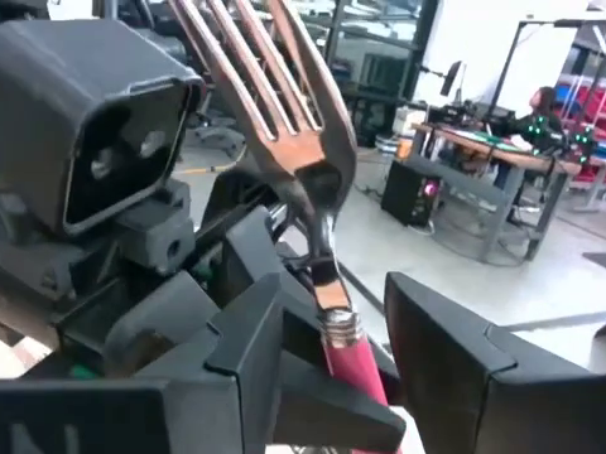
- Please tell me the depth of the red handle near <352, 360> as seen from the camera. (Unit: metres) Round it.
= 0.1
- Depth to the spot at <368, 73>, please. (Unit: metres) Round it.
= 5.2
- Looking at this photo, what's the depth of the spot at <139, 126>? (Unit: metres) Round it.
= 0.1
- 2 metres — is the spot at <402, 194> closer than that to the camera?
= Nope.
